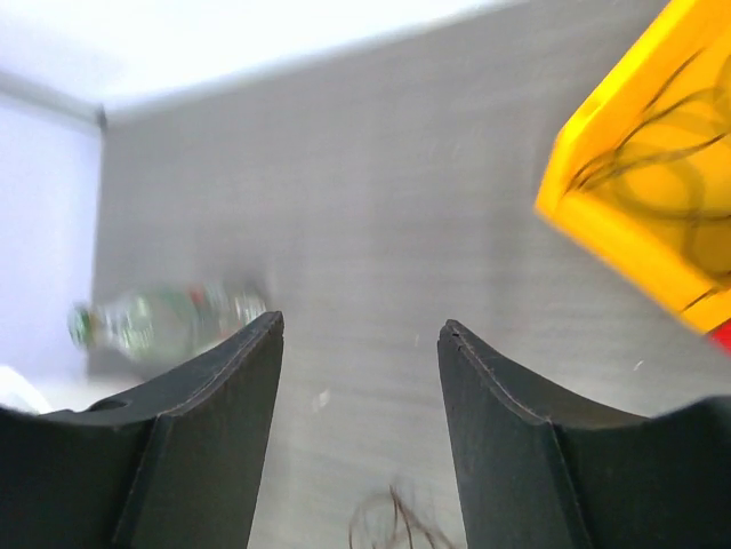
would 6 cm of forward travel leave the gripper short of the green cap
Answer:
Yes
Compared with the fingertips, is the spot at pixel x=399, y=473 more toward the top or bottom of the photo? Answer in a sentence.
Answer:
The spot at pixel x=399, y=473 is nearer the bottom of the photo than the fingertips.
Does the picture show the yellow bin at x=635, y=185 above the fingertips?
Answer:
Yes.
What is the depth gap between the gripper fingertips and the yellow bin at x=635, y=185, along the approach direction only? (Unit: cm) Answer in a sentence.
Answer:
In the gripper's forward direction, the gap from the tips to the yellow bin measures 14.2 cm.
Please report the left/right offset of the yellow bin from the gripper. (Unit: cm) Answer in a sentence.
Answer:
The left/right gap between the gripper fingers and the yellow bin measures 17.2 cm to the right.
